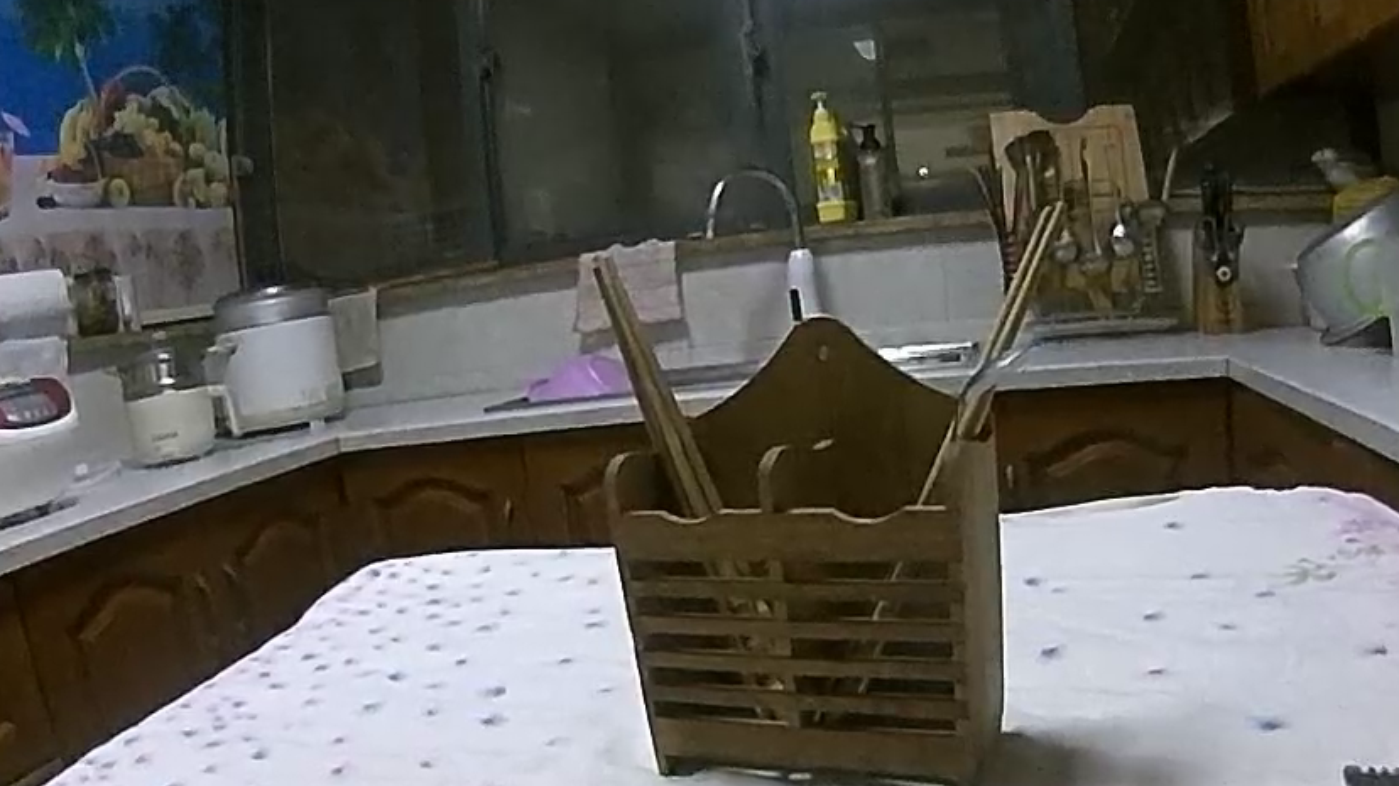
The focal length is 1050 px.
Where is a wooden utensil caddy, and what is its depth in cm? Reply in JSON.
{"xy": [820, 631], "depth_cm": 40.0}
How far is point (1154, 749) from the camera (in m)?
0.41
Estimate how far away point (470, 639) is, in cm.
64.3
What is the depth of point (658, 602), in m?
0.42
